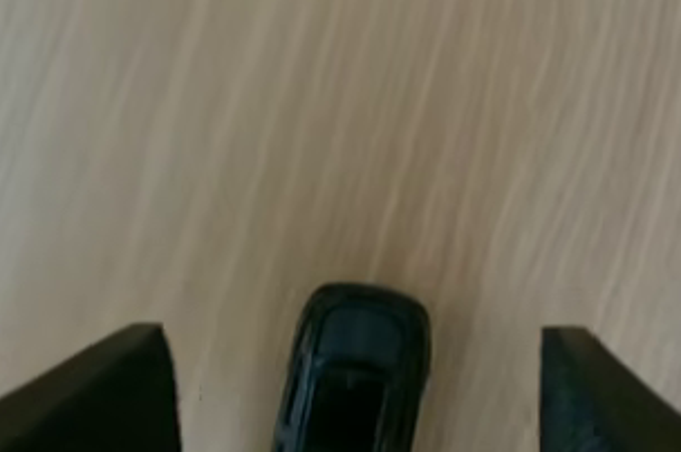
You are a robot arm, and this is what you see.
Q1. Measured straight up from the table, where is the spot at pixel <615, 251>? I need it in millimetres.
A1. 0

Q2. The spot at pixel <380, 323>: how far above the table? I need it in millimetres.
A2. 20

